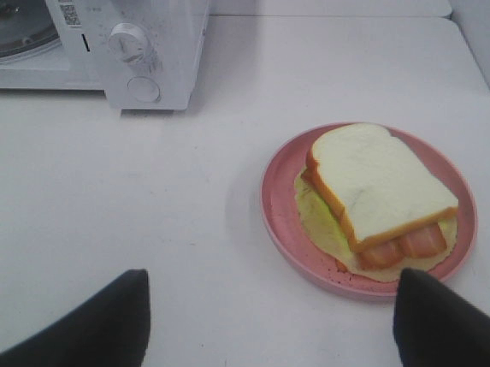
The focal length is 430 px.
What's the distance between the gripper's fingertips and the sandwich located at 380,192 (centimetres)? 28.9 centimetres
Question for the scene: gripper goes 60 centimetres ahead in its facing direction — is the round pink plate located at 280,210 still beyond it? no
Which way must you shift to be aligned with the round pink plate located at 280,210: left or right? right
